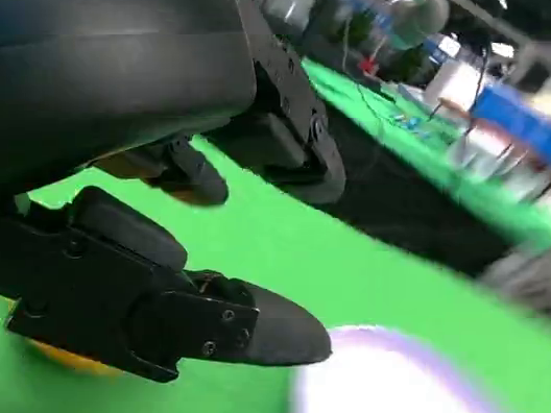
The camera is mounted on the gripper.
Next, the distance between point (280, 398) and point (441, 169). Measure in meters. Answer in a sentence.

The straight-line distance between point (280, 398) and point (441, 169) is 0.681m.

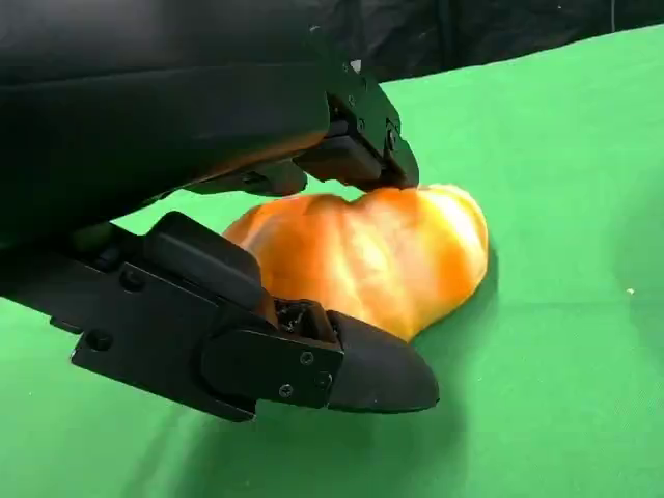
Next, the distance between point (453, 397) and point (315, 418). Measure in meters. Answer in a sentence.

The straight-line distance between point (453, 397) and point (315, 418) is 0.045m.

